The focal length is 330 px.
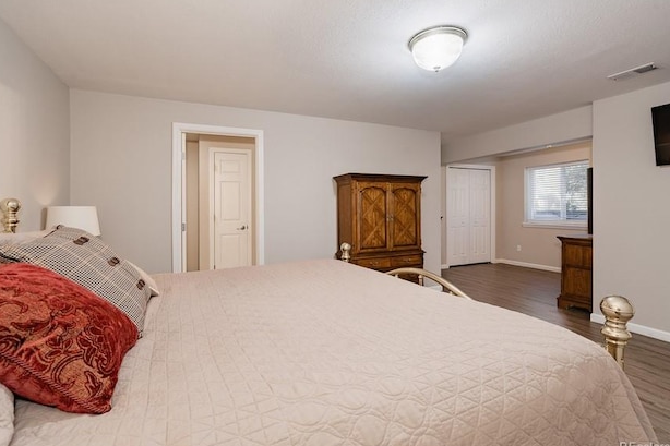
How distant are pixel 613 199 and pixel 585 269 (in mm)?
961

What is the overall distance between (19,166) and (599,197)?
5.07 metres

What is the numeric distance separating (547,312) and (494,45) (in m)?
3.14

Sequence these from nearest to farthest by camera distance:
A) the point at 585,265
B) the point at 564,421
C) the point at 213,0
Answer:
the point at 564,421
the point at 213,0
the point at 585,265

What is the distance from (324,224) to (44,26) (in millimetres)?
2946

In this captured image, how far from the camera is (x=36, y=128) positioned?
2414 millimetres

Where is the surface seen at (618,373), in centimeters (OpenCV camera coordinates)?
(92, 49, 106)

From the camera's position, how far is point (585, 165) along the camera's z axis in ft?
19.2

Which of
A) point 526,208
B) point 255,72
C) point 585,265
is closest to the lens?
point 255,72

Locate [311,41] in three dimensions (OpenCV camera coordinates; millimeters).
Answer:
(-157, -1219, 2243)

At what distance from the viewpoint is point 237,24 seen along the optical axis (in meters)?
2.05

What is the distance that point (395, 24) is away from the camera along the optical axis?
2.02m

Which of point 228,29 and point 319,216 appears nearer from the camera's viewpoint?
point 228,29

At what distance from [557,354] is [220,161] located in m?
5.03

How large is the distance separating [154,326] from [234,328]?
32cm

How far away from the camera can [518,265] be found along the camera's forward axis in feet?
22.6

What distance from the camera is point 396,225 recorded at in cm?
411

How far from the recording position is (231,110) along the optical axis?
12.1 ft

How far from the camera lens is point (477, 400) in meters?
0.83

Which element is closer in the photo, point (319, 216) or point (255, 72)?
point (255, 72)

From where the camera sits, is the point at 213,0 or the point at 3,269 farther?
the point at 213,0

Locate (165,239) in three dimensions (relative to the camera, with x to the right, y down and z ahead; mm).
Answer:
(-1754, 170, 3461)

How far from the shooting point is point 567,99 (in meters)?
3.43
